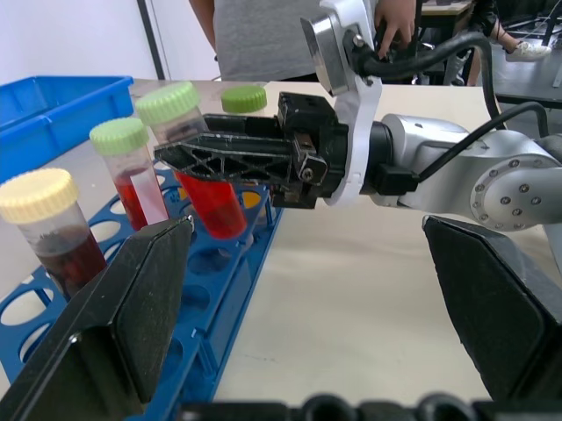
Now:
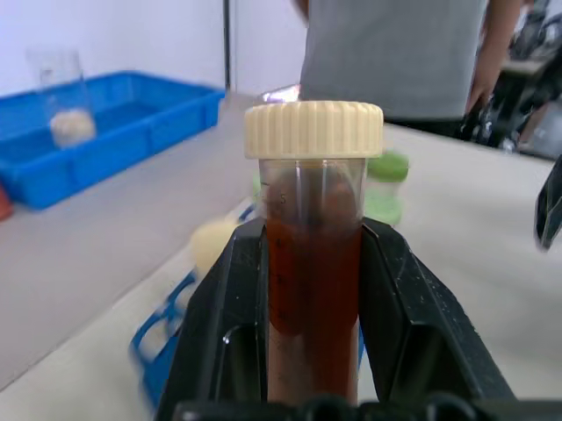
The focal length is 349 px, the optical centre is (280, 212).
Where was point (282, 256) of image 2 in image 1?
moved
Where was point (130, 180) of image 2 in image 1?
hidden
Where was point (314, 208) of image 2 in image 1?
moved
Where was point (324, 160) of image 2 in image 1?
moved
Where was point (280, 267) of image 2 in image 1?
moved
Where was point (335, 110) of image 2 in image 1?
moved
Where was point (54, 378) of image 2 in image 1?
out of view
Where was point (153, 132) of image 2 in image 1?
[55, 128]
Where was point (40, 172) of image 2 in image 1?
out of view
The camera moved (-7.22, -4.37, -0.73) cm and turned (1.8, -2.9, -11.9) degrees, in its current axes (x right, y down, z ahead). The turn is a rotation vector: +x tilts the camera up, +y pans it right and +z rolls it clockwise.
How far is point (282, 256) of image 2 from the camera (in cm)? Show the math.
In image 1: it moved, so can't triangulate
Depth ≈ 8.4 cm
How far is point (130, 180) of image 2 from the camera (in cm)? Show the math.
In image 1: hidden, so can't triangulate
Depth ≈ 45.9 cm
